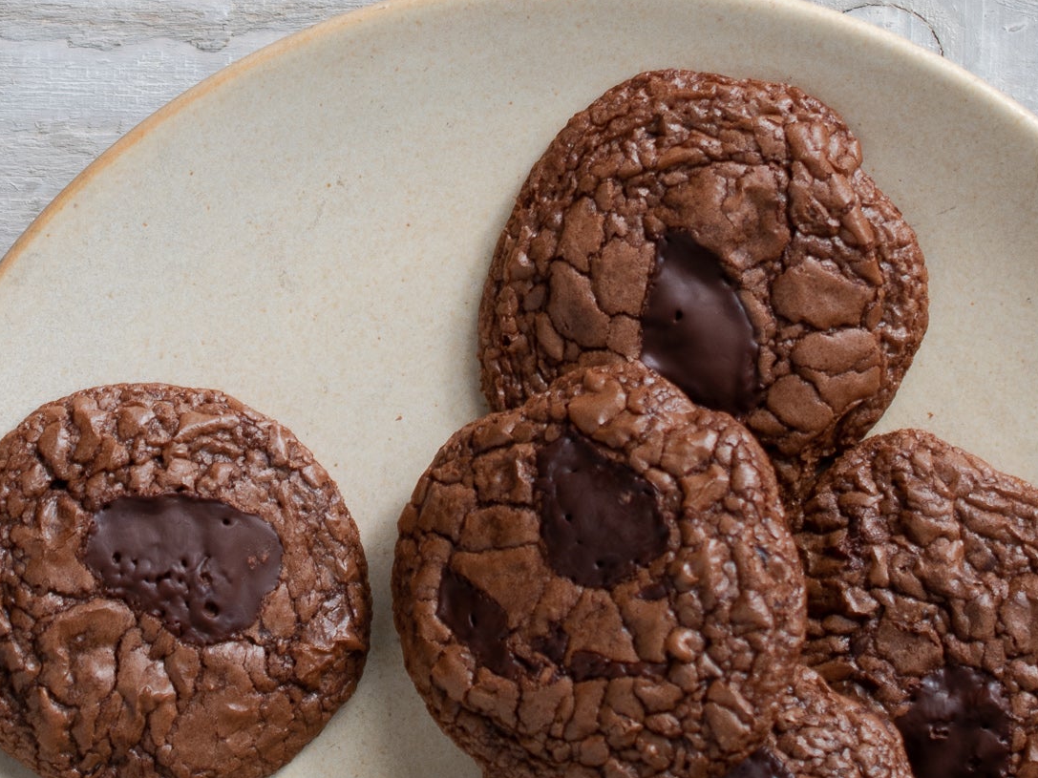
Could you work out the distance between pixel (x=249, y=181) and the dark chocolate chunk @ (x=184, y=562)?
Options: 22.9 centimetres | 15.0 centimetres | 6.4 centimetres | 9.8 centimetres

6.4 centimetres

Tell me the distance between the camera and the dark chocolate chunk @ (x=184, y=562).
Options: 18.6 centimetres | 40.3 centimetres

40.3 centimetres

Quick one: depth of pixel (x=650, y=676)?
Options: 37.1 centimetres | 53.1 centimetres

37.1 centimetres

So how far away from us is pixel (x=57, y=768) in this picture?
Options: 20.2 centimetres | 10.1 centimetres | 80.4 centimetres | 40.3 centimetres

40.3 centimetres

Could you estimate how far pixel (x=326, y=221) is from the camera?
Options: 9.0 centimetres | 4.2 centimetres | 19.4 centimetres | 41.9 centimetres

41.9 centimetres

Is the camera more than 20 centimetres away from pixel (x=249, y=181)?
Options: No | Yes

Yes

